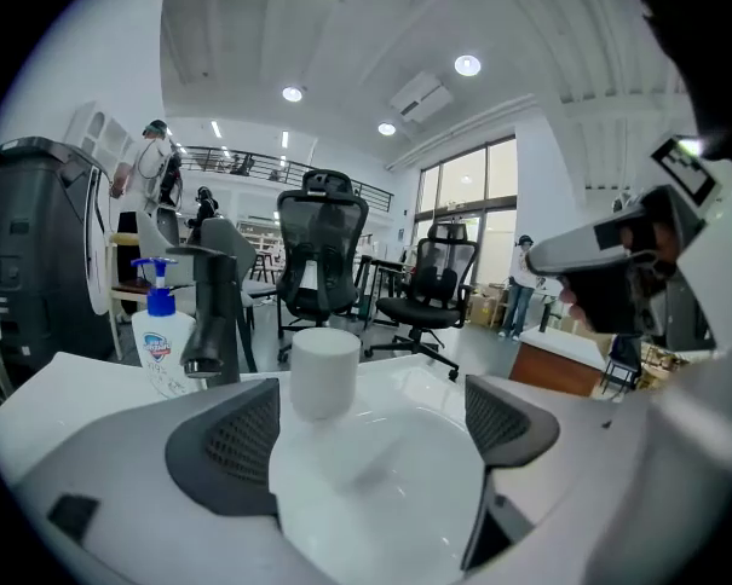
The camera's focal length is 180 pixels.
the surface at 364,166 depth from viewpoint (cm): 557.1
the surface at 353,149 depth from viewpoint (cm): 523.2
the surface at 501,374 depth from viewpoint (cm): 121.2
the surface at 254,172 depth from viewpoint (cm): 440.2
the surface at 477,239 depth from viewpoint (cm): 381.9
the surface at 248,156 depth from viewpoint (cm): 434.8
